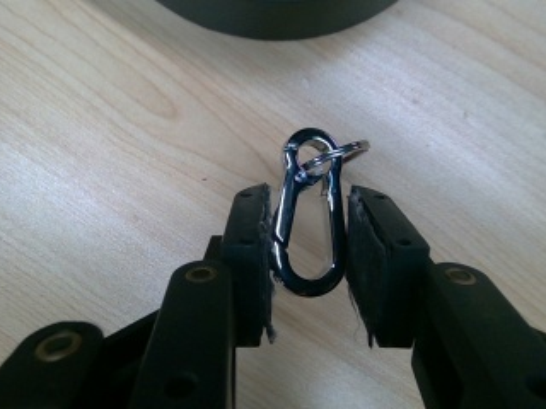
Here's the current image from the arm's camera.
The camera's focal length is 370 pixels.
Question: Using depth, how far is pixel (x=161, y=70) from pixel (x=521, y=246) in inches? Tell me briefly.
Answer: Looks like 6.0 inches.

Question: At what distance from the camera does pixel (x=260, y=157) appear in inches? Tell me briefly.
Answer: Around 5.5 inches.

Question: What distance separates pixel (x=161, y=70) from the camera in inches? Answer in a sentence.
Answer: Its depth is about 5.4 inches.

